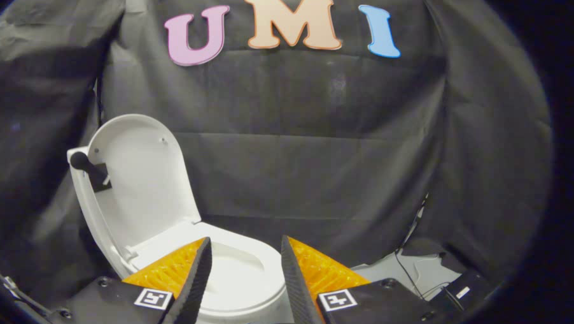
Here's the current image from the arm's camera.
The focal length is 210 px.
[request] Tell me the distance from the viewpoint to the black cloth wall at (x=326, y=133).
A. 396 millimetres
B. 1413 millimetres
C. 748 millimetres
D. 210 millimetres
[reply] C
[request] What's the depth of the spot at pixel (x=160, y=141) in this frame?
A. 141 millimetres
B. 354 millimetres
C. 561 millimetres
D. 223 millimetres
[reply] C
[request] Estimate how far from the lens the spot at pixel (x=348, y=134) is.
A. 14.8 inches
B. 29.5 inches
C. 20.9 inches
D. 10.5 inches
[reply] B
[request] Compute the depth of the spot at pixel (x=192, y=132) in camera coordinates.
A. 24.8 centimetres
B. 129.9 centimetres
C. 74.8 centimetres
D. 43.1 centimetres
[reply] C
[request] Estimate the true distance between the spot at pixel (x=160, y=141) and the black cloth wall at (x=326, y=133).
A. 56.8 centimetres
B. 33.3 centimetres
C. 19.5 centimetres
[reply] A
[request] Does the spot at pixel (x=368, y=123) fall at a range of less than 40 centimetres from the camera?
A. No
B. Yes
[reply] A
